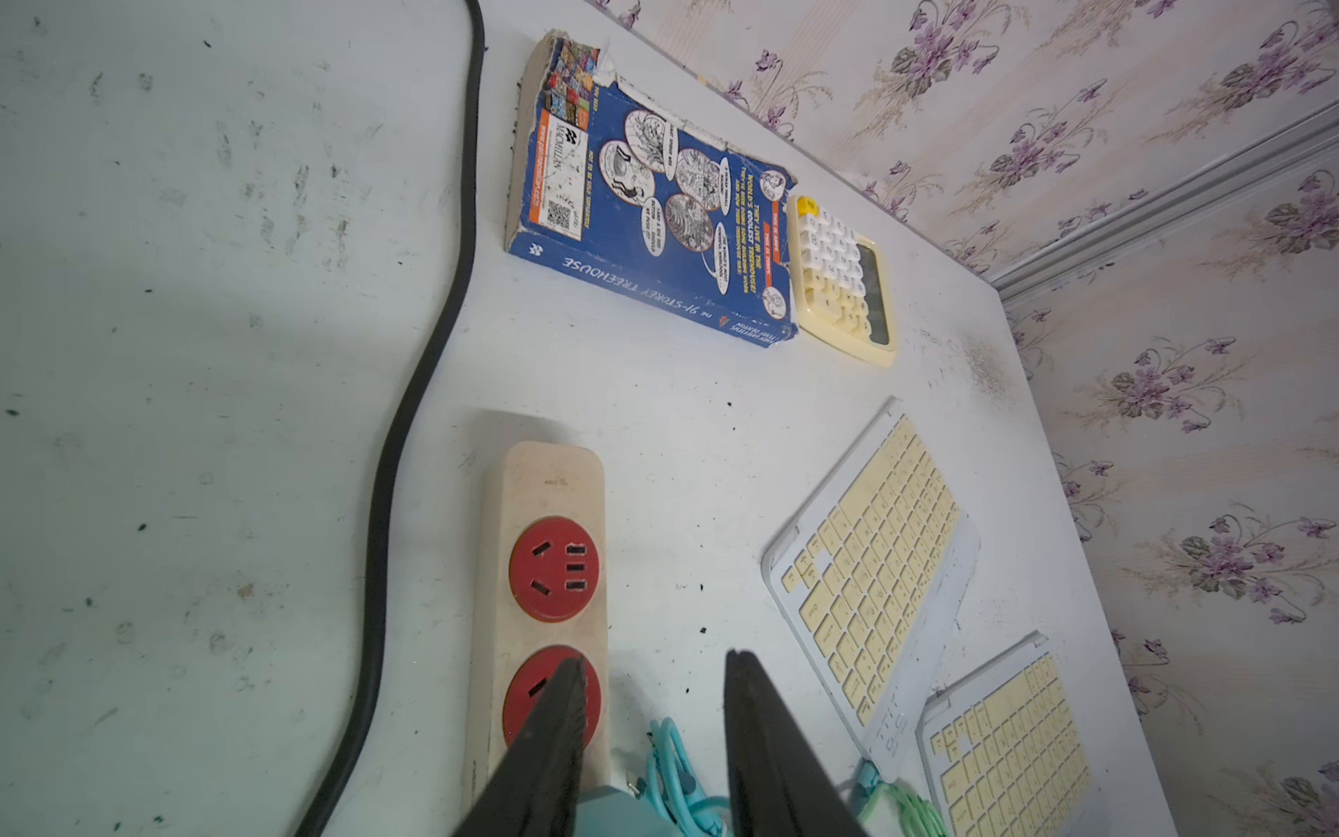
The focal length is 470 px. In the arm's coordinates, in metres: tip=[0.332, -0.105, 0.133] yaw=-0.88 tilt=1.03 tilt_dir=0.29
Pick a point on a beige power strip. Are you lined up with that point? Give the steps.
Beige power strip: at (541, 612)
Where the gripper would land if lowered vertically: (520, 665)
Offset right in the picture ≈ 0.004 m
Offset up in the picture ≈ 0.016 m
Picture right, in the arm's axes = (cos(yaw), sin(yaw)) = (cos(-0.88), sin(-0.88)) = (0.637, -0.771)
Picture up, in the arm's axes = (-sin(yaw), cos(yaw)) = (0.771, 0.637)
Move = offset right × picture right + offset up × picture up = 0.004 × (0.637, -0.771) + 0.016 × (0.771, 0.637) = (0.015, 0.007) m
New position = tip + move = (0.332, -0.105) + (0.015, 0.007) = (0.347, -0.098) m
Length of the move = √(0.015² + 0.007²) = 0.017 m
Lined up (within 0.02 m)? 0.017 < 0.02, so yes
